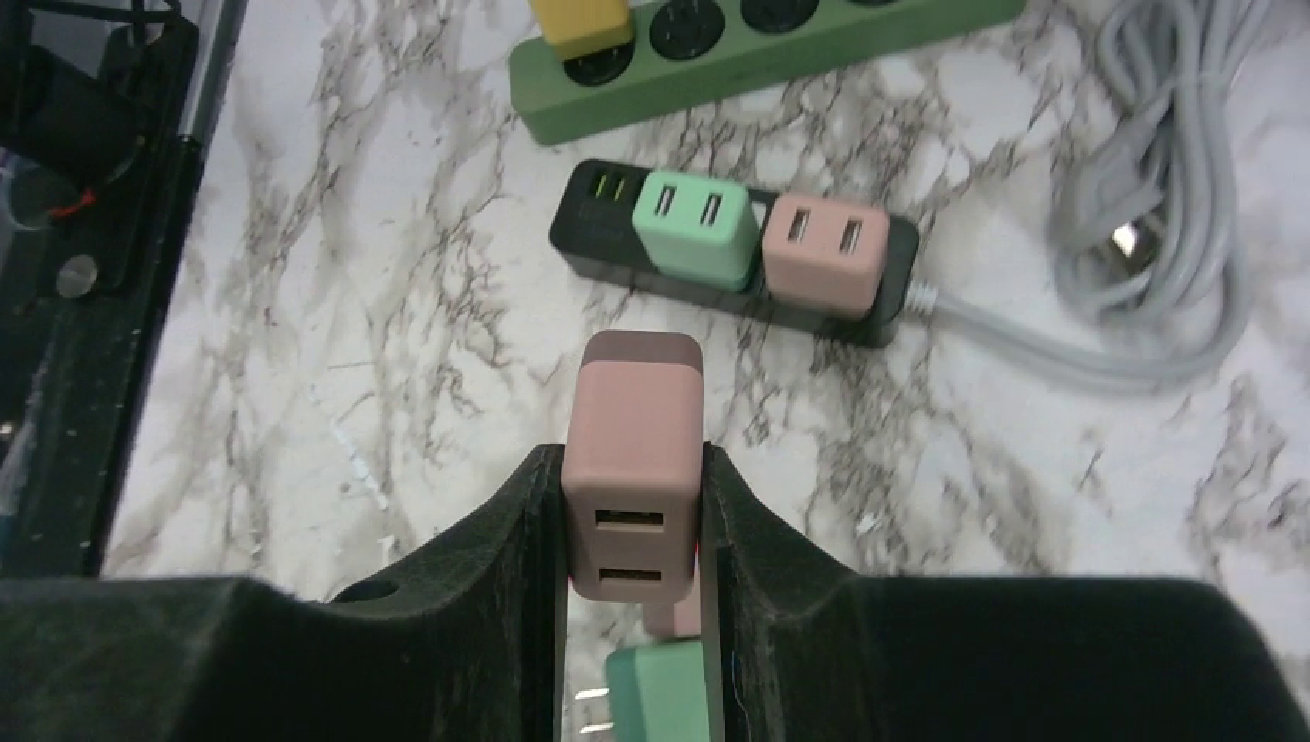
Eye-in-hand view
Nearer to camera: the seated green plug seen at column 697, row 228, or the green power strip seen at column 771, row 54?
seated green plug
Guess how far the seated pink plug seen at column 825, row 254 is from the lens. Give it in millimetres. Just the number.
226
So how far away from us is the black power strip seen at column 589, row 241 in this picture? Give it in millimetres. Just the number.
302
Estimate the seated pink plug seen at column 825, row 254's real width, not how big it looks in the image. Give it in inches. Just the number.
1.6
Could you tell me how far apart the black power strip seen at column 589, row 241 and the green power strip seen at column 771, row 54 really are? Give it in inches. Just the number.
4.9
